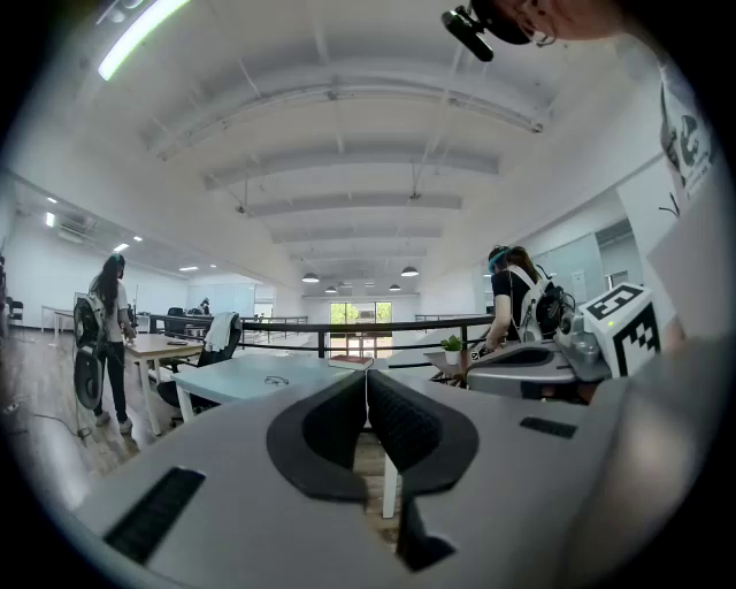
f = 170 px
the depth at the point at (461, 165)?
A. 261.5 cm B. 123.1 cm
A
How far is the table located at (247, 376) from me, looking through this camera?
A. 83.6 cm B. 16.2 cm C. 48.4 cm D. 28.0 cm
A
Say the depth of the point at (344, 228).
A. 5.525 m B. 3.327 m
A
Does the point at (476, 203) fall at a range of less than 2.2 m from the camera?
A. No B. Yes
A
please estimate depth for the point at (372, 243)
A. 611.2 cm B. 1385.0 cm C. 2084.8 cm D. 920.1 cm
A
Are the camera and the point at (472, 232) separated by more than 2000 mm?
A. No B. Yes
B
